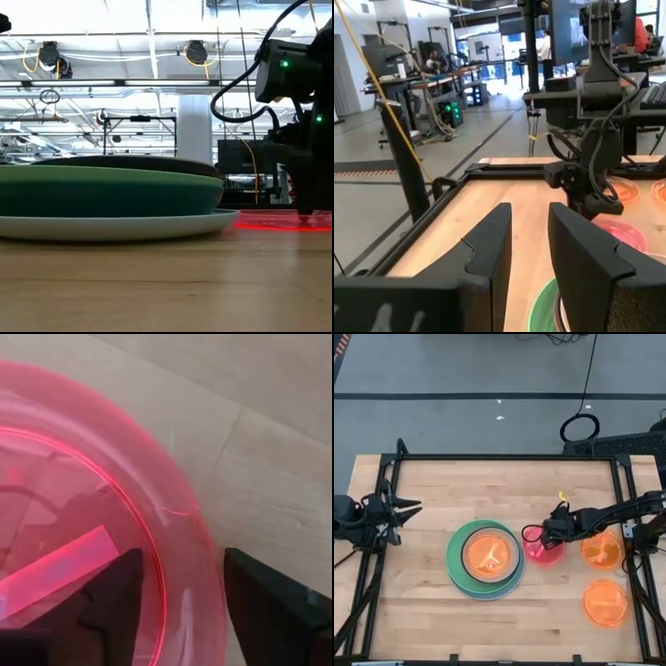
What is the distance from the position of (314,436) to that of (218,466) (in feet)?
0.106

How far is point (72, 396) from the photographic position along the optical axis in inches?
4.06

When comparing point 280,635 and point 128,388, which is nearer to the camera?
point 280,635

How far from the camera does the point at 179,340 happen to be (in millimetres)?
105

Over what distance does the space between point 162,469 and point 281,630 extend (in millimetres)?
58

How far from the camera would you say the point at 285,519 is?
0.356ft

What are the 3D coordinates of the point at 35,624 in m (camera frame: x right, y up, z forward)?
(-0.024, -0.023, 0.058)

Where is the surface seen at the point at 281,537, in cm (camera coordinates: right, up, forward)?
(3.8, -1.2, 10.8)

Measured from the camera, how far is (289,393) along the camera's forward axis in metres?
0.107

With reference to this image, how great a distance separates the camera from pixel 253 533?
10.8 centimetres

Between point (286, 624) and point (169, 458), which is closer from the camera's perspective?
point (286, 624)

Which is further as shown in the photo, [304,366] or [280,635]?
[304,366]

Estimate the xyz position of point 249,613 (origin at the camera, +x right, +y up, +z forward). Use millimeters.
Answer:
(21, -29, 84)

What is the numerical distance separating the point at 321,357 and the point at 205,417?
4.2 cm

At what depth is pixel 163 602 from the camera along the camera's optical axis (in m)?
0.106

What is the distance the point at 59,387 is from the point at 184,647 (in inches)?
3.70

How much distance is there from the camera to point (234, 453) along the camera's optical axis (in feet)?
0.352

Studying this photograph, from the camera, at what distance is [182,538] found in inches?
4.20

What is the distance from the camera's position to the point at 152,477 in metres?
0.105

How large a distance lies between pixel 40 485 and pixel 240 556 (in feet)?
0.216

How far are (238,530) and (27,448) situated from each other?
0.238ft
